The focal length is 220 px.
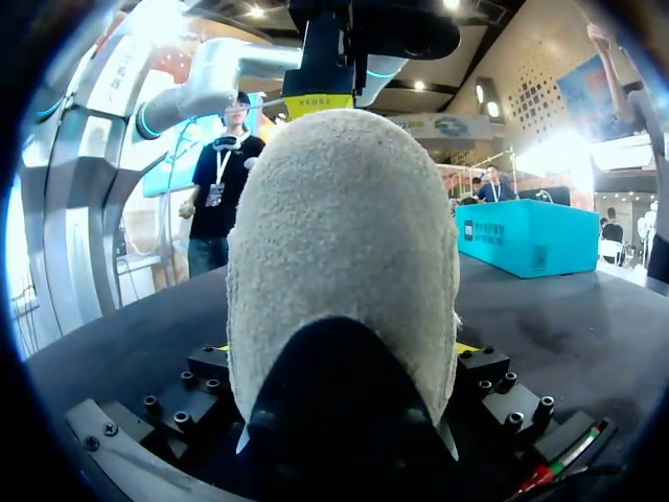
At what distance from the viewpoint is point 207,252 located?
1.06 meters

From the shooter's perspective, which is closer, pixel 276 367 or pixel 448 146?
pixel 276 367

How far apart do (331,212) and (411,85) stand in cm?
708.9

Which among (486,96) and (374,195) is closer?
(374,195)

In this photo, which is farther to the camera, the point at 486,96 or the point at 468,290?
the point at 486,96

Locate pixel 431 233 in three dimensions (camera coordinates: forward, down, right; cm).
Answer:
(6.4, -0.7, 2.5)

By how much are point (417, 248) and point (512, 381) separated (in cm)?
7.8

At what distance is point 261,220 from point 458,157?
23.627 ft

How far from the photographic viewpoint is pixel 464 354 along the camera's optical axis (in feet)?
0.29

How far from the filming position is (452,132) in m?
5.20

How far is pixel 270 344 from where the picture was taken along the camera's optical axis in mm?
57

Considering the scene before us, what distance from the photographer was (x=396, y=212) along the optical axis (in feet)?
0.20

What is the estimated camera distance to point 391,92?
203.46 inches

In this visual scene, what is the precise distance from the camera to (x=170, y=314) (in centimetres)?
20.3

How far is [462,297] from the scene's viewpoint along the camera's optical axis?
0.842ft

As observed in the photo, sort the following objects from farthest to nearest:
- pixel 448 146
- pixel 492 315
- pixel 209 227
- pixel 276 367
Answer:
1. pixel 448 146
2. pixel 209 227
3. pixel 492 315
4. pixel 276 367

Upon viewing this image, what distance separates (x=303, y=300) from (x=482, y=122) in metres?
6.70

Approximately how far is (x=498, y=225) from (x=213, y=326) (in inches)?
20.16

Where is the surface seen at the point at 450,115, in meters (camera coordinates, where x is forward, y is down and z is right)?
(5.029, -4.190, 2.972)

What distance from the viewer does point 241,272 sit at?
6.3 cm

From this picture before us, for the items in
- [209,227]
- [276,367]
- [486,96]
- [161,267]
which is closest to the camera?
[276,367]

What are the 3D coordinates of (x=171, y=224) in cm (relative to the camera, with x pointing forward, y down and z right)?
(155.4, -30.9, -166.6)

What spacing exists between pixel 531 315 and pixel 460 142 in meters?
6.74
